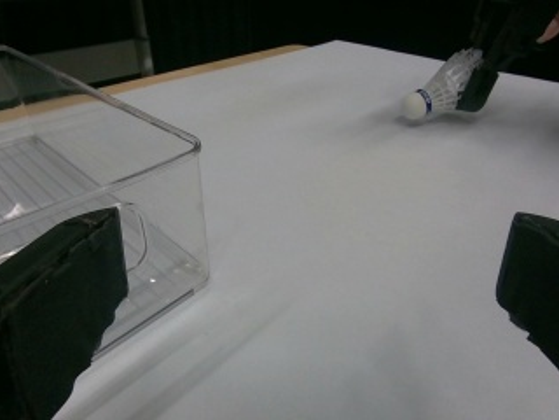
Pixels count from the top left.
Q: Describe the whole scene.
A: A white surface holds a clear, open-topped container on the left, and a shuttlecock is near the top right, next to a dark gripper-like object. Two dark gripper fingers reach in from the left and right edges in the foreground. The background is mostly dark.
Q: Please identify which of the shuttlecock at (437,90) and the point at (268,261) is nearest the camera.
A: The point at (268,261).
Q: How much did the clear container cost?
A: The photo doesn't show a price, so I can't tell what it cost.
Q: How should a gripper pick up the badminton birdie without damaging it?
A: Grip it gently by its firm rounded tip rather than squeezing the delicate flared skirt.
Q: Estimate the distance from the camera to the point at (56,303).
A: 6.3 cm.
